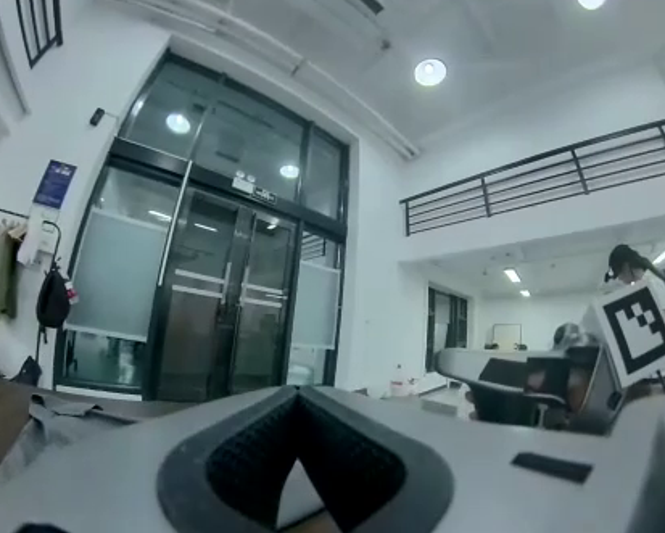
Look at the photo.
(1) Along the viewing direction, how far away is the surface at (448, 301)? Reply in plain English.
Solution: The surface at (448, 301) has a depth from the camera of 6.30 meters.
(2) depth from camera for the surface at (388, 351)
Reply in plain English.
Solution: The estimated depth of the surface at (388, 351) from the camera is 3.95 meters.
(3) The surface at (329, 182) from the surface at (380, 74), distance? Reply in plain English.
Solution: The distance of the surface at (329, 182) from the surface at (380, 74) is about 2.17 meters.
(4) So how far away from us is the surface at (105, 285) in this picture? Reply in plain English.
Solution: Looking through the camera, the surface at (105, 285) is about 1.76 meters away.
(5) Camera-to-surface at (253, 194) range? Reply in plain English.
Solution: The range from the camera to the surface at (253, 194) is 2.88 meters.
